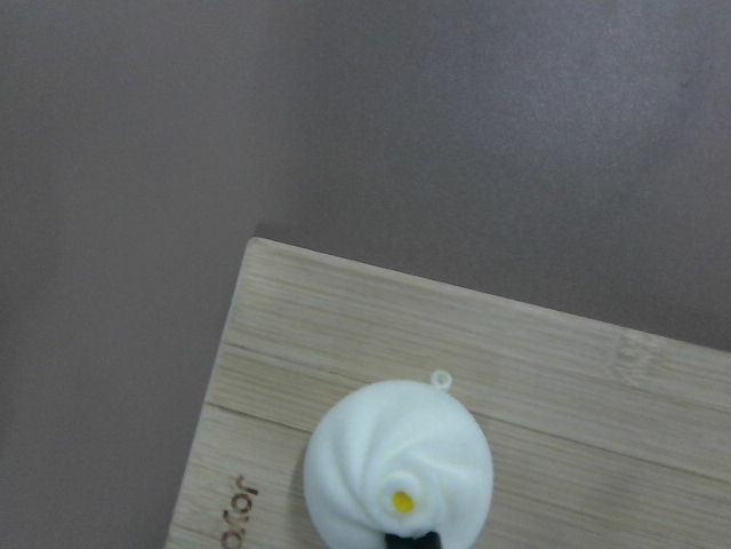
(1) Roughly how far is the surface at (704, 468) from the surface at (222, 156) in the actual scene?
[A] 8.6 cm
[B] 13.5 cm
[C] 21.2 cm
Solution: [C] 21.2 cm
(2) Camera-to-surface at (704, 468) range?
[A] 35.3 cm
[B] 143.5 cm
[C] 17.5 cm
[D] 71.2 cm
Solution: [C] 17.5 cm
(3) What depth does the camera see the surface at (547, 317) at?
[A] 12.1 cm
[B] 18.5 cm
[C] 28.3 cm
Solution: [B] 18.5 cm
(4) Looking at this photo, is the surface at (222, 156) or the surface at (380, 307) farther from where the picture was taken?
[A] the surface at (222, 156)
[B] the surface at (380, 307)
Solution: [A] the surface at (222, 156)
